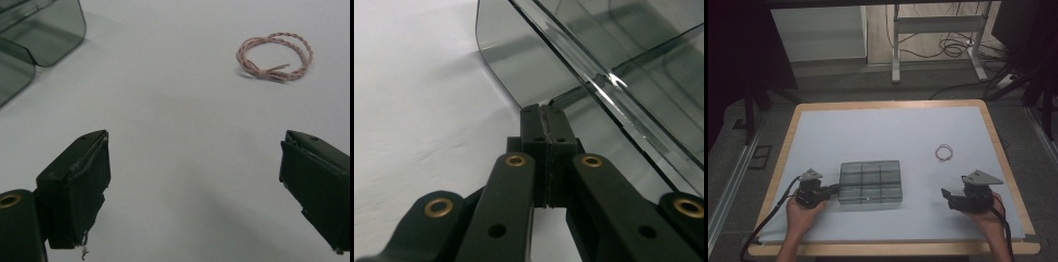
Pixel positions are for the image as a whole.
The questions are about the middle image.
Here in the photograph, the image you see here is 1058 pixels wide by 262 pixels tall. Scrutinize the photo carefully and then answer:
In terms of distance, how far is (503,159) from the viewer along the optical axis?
0.254ft

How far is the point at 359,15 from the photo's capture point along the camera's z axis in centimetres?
12.5

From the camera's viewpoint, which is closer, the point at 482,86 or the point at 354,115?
the point at 354,115

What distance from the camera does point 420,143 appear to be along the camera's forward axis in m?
0.104

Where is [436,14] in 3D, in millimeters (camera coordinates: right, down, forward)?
(-56, -71, 142)

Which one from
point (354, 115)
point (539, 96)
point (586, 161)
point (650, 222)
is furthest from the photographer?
point (539, 96)

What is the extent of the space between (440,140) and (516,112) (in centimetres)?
4.1

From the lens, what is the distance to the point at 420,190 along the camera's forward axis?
0.095m

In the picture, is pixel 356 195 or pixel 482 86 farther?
pixel 482 86

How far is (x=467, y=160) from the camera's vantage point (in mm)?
107

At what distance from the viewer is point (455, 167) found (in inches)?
4.08

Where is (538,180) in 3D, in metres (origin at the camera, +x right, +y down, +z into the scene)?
(0.003, 0.018, 0.086)

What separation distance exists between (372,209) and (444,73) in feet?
0.234

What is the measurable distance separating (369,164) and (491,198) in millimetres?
64

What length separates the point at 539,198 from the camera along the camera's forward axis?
87mm

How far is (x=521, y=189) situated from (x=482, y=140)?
54mm

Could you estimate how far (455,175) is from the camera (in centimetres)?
10.2
